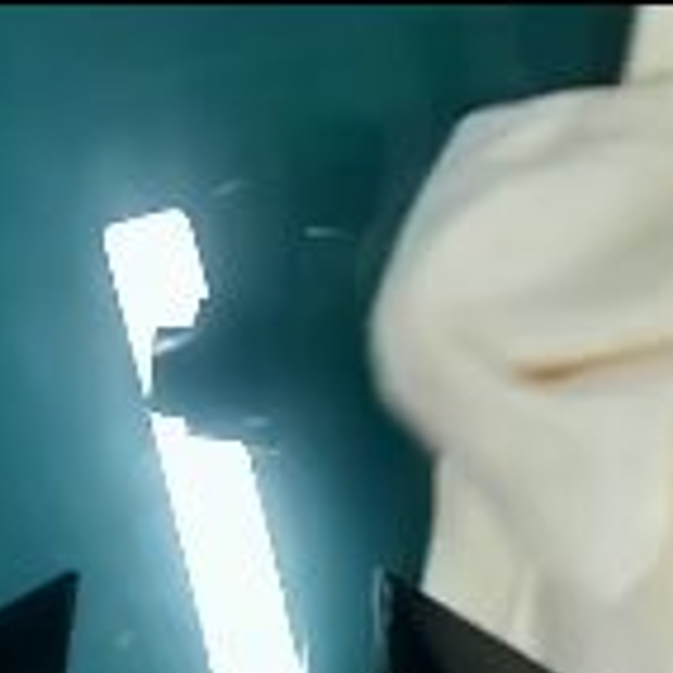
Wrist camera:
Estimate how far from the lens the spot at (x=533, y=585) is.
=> Looks like 28.6 centimetres.
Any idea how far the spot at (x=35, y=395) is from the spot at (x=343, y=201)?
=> Estimated: 9.3 centimetres.
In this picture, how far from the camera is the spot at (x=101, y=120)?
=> It's about 28.1 centimetres away.
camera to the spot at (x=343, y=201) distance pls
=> It's 28.2 centimetres away.
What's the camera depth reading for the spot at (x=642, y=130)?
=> Its depth is about 27.7 centimetres.
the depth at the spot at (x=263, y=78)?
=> That's 28.0 centimetres.
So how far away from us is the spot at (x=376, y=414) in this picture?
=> Close to 28.7 centimetres.
